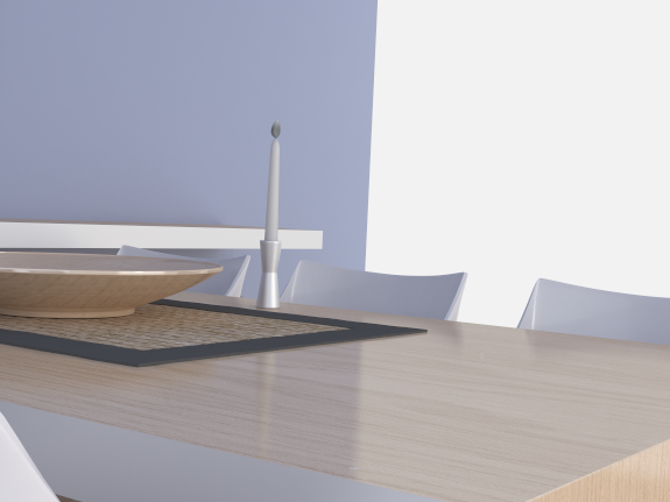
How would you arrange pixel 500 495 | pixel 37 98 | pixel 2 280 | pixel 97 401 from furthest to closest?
pixel 37 98
pixel 2 280
pixel 97 401
pixel 500 495

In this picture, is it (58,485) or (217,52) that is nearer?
(58,485)

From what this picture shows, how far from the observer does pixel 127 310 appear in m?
1.65

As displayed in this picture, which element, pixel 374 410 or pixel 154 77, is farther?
pixel 154 77

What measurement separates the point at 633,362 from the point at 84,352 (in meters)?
0.69

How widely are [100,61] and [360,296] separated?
1.47m

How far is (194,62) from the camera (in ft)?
11.9

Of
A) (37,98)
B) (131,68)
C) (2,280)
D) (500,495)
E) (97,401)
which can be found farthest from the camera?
(131,68)

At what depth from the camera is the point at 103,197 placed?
11.0 ft

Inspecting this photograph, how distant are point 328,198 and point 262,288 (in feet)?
7.74

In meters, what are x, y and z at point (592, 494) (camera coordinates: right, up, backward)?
(0.19, -0.18, -0.73)

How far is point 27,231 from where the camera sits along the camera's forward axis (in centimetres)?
258

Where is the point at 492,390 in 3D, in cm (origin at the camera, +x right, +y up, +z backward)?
(17, -15, -108)

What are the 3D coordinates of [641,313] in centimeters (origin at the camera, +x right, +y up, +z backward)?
(57, -12, -189)

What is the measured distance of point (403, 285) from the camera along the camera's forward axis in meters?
2.22

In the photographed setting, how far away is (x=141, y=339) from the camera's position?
1.37 m

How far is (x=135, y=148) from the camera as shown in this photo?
11.3ft

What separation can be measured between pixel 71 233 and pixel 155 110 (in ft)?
3.00

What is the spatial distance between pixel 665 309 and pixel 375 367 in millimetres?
860

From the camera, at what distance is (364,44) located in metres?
4.38

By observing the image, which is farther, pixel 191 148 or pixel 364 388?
pixel 191 148

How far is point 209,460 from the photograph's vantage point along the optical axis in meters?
0.77

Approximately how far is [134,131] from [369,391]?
2536 millimetres
